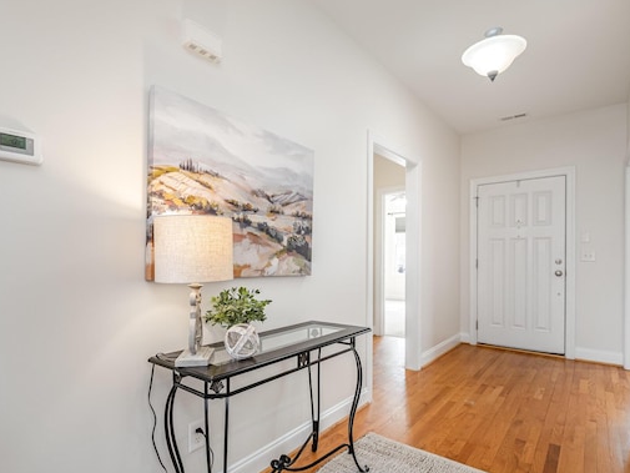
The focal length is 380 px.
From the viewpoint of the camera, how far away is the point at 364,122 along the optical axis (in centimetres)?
298

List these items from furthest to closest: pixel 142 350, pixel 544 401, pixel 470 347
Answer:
pixel 470 347 → pixel 544 401 → pixel 142 350

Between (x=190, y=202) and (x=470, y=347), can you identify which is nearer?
(x=190, y=202)

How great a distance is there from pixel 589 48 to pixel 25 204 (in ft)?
12.3

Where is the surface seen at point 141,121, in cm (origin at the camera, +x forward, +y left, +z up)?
(147, 68, 45)

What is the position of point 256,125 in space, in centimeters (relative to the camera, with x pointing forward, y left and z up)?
(198, 31, 58)

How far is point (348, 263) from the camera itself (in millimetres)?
2733

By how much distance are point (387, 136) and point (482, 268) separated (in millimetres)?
2434

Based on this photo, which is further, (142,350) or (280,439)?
(280,439)

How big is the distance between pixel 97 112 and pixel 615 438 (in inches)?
131

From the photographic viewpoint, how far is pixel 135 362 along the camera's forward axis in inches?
56.3

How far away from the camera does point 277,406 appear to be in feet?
6.84

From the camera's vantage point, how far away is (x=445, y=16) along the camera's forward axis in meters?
2.62

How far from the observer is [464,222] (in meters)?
4.96

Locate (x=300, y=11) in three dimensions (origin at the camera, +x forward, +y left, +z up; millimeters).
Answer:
(2339, 96, 1361)

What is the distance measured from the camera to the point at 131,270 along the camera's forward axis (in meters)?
1.43

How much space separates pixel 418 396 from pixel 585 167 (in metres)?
3.11

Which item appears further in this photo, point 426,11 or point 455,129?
point 455,129

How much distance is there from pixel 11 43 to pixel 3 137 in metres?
0.30

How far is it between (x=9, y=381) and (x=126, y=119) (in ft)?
3.16

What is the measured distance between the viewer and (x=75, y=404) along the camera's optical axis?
125cm

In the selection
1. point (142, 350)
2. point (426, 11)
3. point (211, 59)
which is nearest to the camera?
point (142, 350)

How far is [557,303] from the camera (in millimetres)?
4360
